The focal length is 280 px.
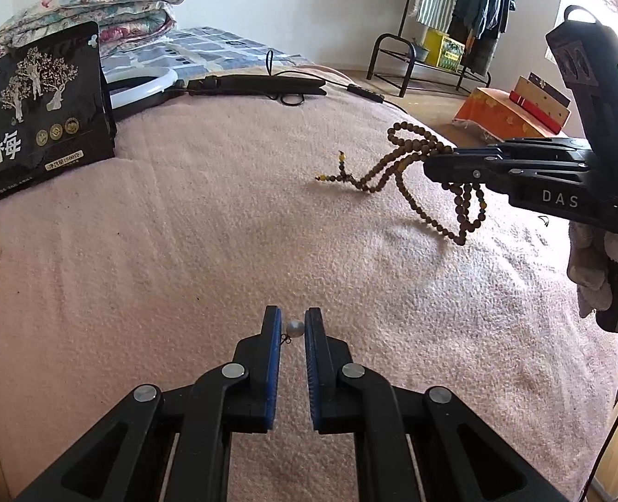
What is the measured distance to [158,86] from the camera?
30.7 cm

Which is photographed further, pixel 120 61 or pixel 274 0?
pixel 274 0

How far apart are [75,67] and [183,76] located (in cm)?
33.5

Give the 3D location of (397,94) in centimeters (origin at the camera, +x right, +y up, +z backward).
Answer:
(58.3, 99.8, -157.4)

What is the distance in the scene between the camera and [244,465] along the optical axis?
0.105 metres

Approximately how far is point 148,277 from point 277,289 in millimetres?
83

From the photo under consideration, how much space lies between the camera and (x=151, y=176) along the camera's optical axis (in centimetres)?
22.0

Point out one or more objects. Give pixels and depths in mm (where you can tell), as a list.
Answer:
- clothes rack [455,21]
- bead string [387,168]
- pink blanket [196,252]: 179 mm
- small pearl earring [294,328]

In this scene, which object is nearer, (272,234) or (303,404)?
(303,404)

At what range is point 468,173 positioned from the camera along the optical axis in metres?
0.152

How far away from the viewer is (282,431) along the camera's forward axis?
120mm

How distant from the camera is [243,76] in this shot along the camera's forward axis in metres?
0.355

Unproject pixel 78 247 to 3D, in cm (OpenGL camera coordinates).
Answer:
(-16.9, 0.2, -16.0)

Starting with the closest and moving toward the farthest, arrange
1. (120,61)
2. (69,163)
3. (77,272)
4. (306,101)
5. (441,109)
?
1. (77,272)
2. (69,163)
3. (306,101)
4. (120,61)
5. (441,109)

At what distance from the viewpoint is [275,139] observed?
291mm

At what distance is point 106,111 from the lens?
208mm

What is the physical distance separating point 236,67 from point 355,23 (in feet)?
5.331

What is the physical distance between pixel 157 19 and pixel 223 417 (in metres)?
1.126
